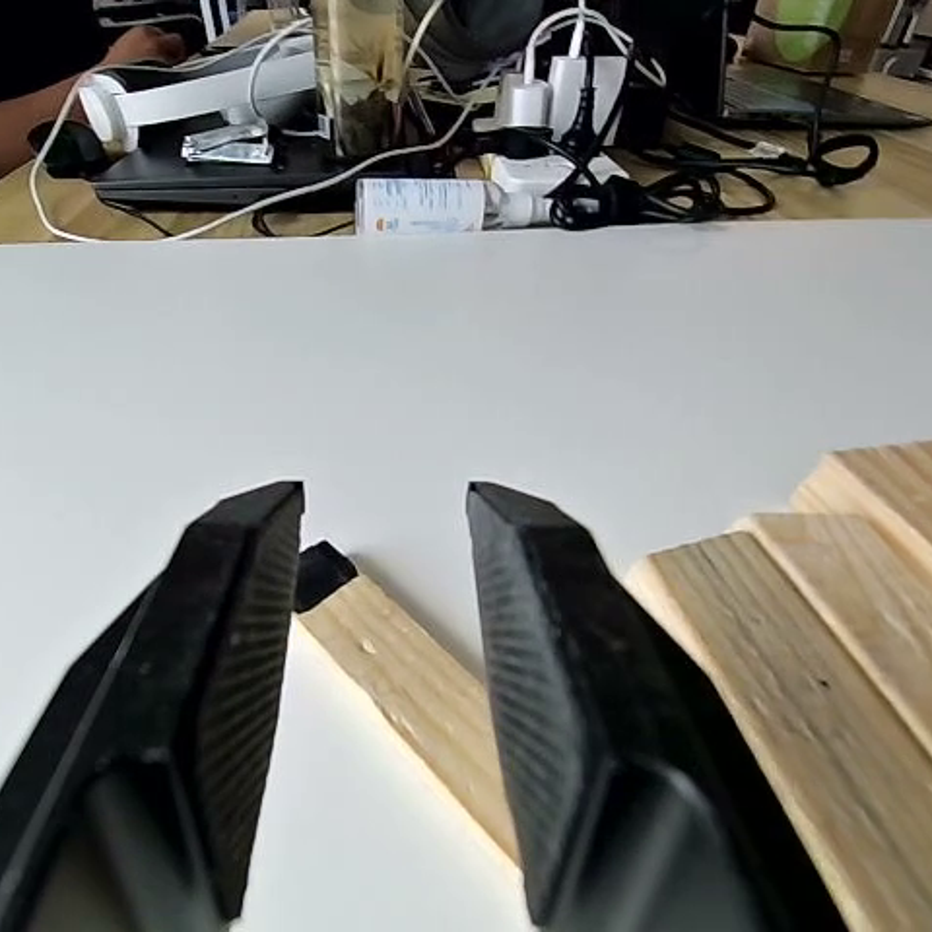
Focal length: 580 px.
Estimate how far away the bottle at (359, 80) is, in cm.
44.4
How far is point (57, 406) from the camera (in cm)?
26.6
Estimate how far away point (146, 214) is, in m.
0.462
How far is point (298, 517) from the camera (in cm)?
9.5
